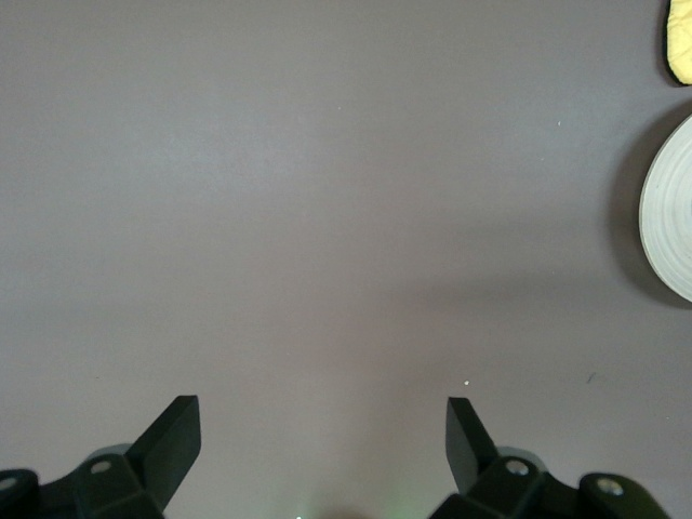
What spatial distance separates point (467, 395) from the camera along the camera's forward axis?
0.640 m

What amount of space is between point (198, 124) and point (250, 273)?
8.60 inches

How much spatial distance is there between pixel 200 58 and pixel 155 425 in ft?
1.843

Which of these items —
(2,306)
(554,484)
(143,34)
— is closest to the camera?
(554,484)

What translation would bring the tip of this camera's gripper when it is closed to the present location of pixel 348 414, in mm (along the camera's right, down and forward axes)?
(9, 172, 487)

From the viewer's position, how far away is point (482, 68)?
0.554 meters

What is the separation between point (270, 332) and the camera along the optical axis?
630mm

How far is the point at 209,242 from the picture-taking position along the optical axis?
1.990 feet

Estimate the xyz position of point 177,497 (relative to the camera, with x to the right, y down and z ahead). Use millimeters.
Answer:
(-285, 388, 689)

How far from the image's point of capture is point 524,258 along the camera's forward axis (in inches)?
23.59

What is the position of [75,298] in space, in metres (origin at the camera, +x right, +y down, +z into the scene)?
(-0.415, 0.053, 0.628)

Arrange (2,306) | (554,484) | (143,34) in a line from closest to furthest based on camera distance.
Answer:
(554,484) < (143,34) < (2,306)

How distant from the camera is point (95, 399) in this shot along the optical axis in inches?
25.92

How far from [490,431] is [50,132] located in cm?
78.4

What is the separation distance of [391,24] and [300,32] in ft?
0.400

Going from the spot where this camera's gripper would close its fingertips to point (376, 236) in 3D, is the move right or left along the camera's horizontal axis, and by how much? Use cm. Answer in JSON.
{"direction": "right", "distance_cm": 4.9}

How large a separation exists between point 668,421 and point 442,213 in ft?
1.574

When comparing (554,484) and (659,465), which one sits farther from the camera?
(659,465)

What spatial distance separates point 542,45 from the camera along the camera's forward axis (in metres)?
0.548

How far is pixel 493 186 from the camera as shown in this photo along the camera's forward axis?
582 millimetres

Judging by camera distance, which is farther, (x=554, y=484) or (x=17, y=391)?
(x=17, y=391)

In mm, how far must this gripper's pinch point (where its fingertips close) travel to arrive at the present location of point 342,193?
454

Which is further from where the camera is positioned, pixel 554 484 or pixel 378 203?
pixel 378 203

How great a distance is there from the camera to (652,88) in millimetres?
554

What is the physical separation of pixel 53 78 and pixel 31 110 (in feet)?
0.182

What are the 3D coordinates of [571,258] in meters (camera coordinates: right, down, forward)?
(0.318, -0.008, 0.598)

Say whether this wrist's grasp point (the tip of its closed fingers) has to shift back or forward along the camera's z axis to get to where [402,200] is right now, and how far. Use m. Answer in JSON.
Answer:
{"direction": "forward", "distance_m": 0.424}
